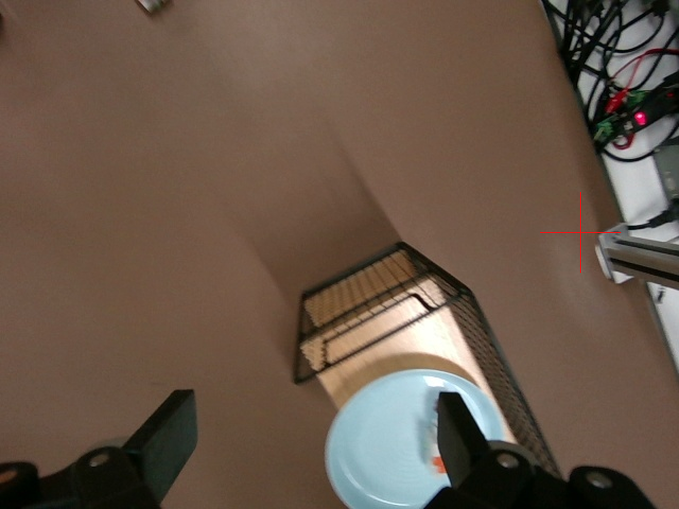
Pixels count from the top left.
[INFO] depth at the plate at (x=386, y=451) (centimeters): 43.9
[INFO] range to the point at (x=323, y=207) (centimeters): 54.6
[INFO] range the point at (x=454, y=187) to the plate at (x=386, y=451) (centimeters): 33.9
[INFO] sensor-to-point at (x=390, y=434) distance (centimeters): 43.6
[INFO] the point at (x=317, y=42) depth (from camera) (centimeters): 50.9
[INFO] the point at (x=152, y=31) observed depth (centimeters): 49.5
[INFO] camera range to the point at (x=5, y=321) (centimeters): 54.8
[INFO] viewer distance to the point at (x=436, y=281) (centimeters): 38.7
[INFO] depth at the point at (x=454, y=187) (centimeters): 55.2
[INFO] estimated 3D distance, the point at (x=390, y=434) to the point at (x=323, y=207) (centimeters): 28.8
